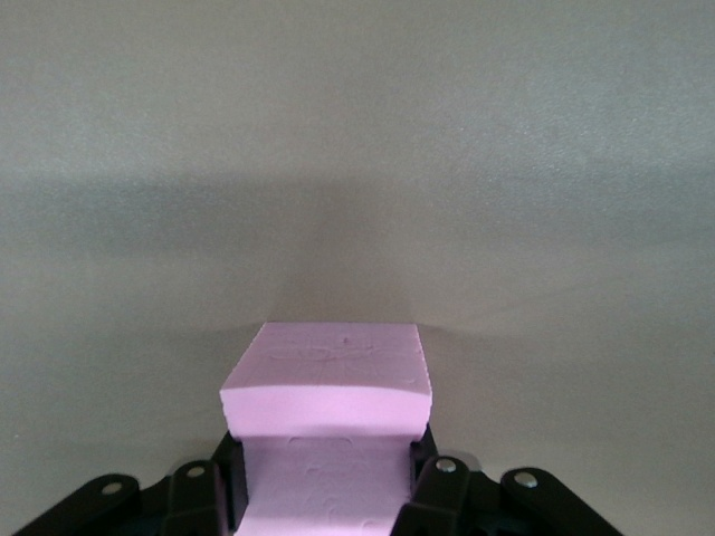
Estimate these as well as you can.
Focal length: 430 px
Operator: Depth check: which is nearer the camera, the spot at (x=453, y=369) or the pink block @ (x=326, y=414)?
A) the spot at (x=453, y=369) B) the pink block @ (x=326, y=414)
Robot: B
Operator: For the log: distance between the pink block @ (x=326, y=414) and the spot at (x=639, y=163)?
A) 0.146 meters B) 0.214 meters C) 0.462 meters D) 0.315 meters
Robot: A
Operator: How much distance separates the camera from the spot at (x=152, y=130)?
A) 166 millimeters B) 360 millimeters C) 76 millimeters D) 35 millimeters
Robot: A
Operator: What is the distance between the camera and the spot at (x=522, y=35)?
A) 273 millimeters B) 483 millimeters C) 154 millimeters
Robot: C
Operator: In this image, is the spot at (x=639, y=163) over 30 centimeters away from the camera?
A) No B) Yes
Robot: A
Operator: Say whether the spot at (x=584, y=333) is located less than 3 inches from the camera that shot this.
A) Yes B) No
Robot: B
